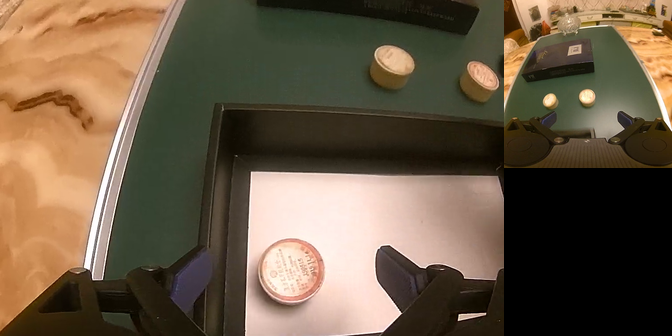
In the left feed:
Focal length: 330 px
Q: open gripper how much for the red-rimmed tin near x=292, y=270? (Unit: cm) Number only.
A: 4.1
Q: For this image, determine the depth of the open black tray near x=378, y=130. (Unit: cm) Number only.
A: 22.8
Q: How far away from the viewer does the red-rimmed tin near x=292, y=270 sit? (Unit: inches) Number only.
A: 7.5
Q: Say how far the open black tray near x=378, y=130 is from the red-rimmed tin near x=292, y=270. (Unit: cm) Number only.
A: 11.3
